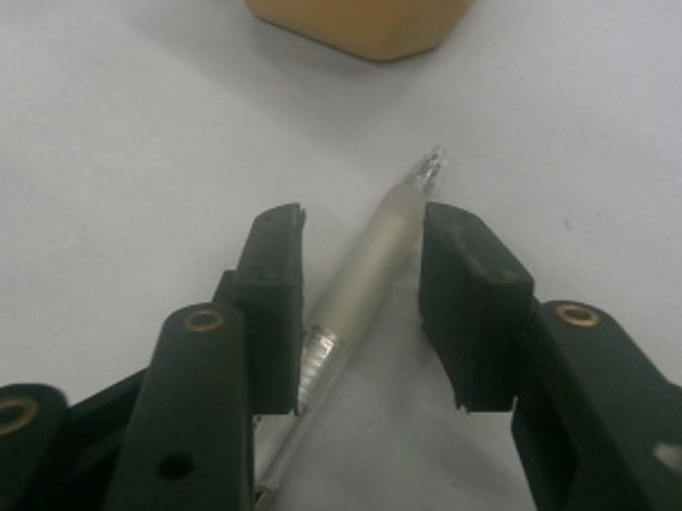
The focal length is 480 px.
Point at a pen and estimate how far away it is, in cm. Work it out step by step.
Position in the image: (356, 292)
Edge pixels: (315, 310), (361, 336)
Apparent size = √((361 − 315)² + (336 − 310)²) = 53 px
True size ≈ 1.1 cm
Distance from the camera = focal length × true size / apparent size = 480 × 1.1 / 53 = 10.0 cm
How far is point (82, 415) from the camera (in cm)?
6.1
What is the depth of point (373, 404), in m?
0.099
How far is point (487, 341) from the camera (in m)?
0.072
